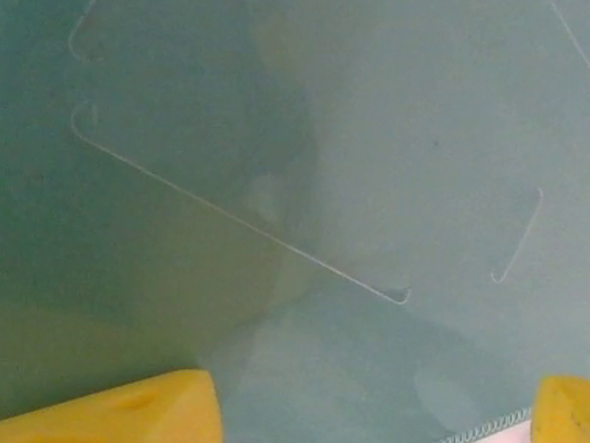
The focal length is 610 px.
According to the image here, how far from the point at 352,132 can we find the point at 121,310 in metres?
0.043

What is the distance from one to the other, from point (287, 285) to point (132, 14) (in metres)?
0.045

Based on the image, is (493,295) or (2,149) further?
(493,295)

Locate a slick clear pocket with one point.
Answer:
(340,154)

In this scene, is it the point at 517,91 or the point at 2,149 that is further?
the point at 517,91

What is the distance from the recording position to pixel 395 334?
113 mm

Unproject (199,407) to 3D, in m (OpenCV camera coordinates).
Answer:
(-0.013, 0.026, 0.089)

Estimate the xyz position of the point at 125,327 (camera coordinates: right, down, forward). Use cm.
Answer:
(-2.2, 1.4, 8.5)

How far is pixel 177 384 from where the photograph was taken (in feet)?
0.285

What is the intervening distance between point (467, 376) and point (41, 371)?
8.5 centimetres

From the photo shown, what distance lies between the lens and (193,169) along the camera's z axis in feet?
0.278

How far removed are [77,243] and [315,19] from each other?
45mm

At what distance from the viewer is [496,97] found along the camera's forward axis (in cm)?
11.2

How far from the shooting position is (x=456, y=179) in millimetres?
112

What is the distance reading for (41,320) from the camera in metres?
0.080

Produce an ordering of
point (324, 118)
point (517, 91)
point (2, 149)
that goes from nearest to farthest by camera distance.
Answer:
point (2, 149) → point (324, 118) → point (517, 91)

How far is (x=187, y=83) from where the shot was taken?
8.1cm

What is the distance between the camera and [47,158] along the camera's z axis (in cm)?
7.5
